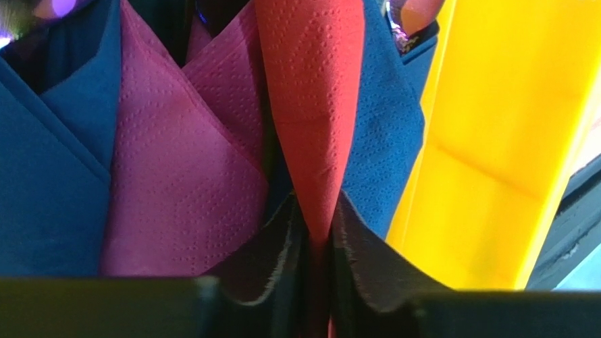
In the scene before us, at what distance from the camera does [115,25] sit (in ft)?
0.31

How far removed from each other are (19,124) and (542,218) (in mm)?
172

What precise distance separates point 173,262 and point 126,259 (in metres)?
0.01

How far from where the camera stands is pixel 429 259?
213 mm

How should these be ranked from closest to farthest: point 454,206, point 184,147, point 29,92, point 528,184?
point 29,92 < point 184,147 < point 528,184 < point 454,206

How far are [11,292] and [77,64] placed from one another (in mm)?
69

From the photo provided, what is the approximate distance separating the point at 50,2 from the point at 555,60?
0.492 ft

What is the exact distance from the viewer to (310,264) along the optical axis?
10.8cm

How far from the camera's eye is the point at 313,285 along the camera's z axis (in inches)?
4.24

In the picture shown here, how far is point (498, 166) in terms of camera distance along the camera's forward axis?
0.17 metres

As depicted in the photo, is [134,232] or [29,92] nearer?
[29,92]

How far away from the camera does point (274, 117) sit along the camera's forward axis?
10.7 cm

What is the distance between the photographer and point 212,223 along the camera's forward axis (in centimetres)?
11.9

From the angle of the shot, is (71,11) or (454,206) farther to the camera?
(454,206)

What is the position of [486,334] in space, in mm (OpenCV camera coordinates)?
(13, 12, 31)

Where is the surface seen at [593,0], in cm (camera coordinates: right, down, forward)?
(9.3, -5.4, 13.2)

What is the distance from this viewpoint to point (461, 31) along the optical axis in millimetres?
170

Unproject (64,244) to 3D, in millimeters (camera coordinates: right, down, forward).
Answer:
(-55, 18, 105)

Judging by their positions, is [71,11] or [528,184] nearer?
[71,11]

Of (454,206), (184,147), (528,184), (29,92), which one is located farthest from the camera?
(454,206)

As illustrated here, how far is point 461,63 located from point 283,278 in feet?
0.43

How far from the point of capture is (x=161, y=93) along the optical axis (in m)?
0.10
